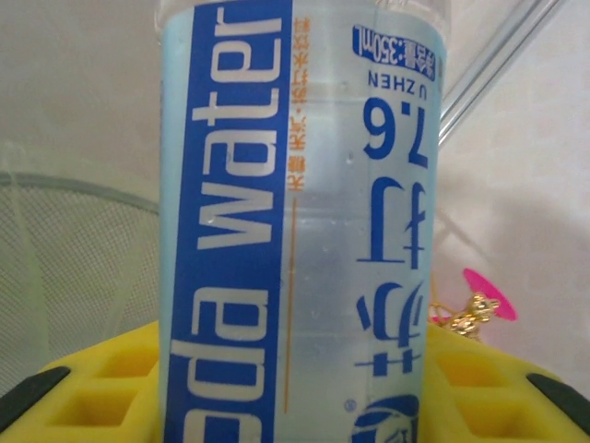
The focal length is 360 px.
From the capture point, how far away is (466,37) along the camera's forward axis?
445mm

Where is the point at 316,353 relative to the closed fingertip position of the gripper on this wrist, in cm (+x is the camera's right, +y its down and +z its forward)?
(0.2, -1.0, -4.3)

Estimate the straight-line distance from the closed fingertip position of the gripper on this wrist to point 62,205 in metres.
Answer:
0.19

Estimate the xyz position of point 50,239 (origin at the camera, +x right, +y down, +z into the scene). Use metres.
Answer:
(-0.155, 0.012, 0.227)

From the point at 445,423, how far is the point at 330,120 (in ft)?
0.16

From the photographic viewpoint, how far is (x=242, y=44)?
0.06 meters

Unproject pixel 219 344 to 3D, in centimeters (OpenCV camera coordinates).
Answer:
(-1.1, 1.8, 5.3)

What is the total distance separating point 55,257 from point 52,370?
20.9cm

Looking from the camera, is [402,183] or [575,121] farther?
[575,121]

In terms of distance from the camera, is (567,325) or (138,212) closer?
(138,212)

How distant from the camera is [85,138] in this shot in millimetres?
271

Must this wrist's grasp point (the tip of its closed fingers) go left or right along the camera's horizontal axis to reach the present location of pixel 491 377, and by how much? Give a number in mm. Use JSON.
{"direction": "right", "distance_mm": 34}

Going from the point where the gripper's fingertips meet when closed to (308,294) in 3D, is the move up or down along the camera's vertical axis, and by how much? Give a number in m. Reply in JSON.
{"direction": "up", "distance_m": 0.019}

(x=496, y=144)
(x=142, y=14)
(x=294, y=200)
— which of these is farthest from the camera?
(x=496, y=144)

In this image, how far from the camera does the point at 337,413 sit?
52mm

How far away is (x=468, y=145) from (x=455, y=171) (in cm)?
4.1

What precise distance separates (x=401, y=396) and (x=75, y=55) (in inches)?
10.52

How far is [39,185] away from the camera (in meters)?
0.21

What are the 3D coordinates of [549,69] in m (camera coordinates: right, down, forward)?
(0.332, -0.194, 0.462)

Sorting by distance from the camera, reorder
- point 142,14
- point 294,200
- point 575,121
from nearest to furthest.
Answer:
point 294,200 < point 142,14 < point 575,121

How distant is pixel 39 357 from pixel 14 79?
21.0 centimetres

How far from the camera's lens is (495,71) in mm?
497

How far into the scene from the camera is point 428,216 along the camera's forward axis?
0.201 feet

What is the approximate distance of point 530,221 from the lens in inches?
18.72

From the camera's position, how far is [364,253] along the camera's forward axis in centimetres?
5.5

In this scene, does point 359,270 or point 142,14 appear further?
point 142,14

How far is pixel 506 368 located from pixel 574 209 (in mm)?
491
